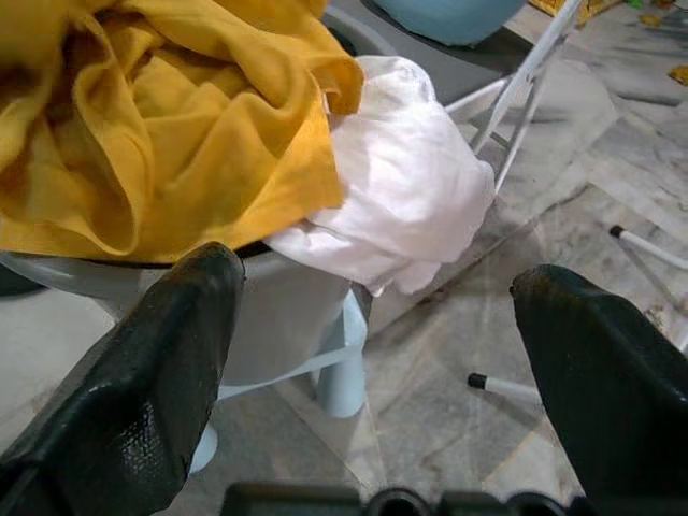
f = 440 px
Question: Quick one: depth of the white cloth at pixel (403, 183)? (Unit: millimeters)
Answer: 259 mm

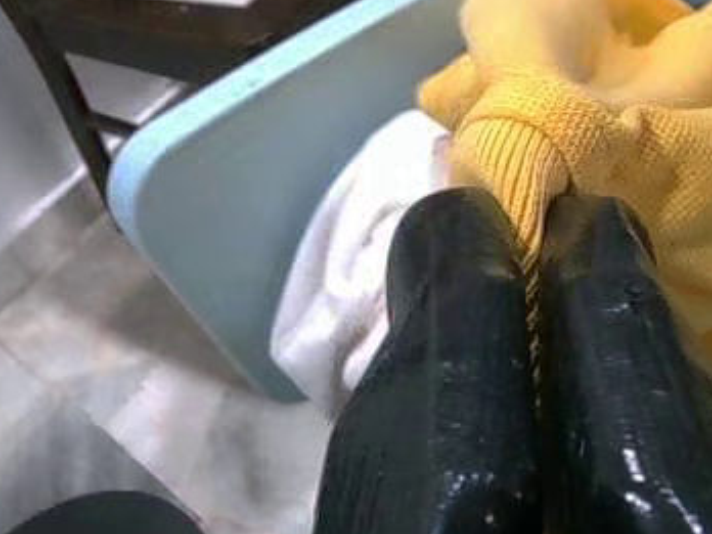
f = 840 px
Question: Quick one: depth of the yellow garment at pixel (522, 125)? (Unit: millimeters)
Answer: 94 mm

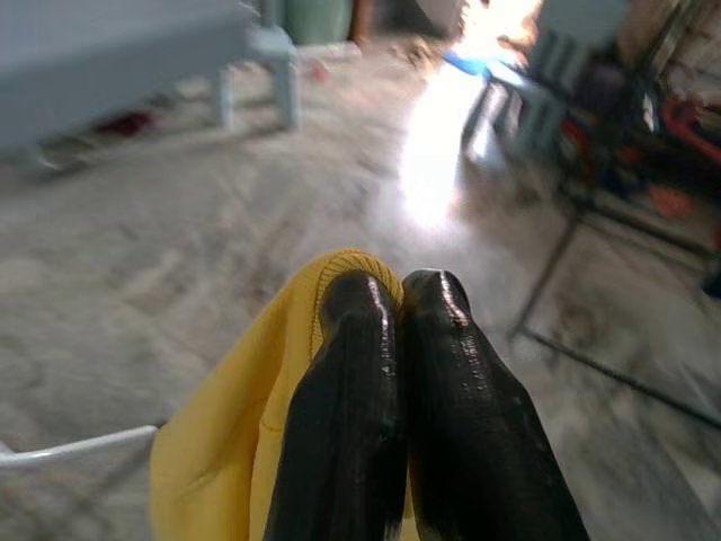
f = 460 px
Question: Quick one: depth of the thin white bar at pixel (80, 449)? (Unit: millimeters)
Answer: 778 mm

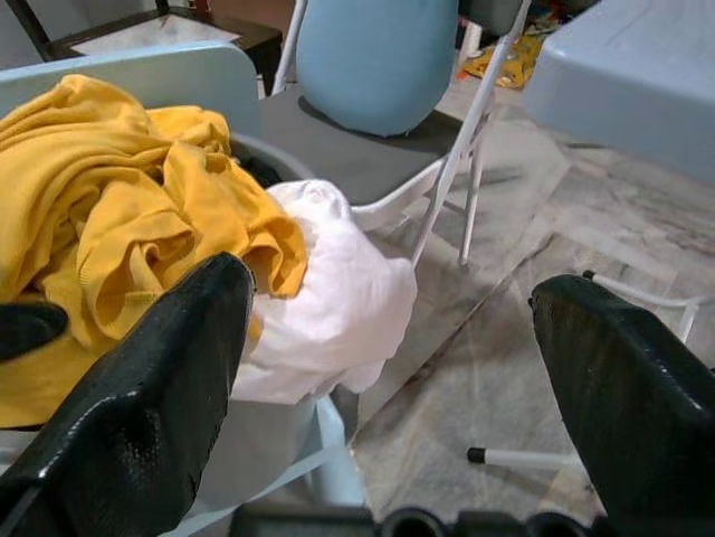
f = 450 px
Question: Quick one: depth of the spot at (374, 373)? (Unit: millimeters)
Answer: 367 mm

